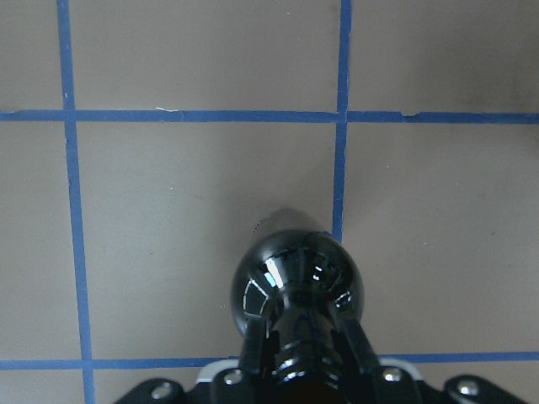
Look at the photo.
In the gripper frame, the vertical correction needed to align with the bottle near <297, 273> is 1.9 cm up.
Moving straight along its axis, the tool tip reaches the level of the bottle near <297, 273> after 3.8 cm.
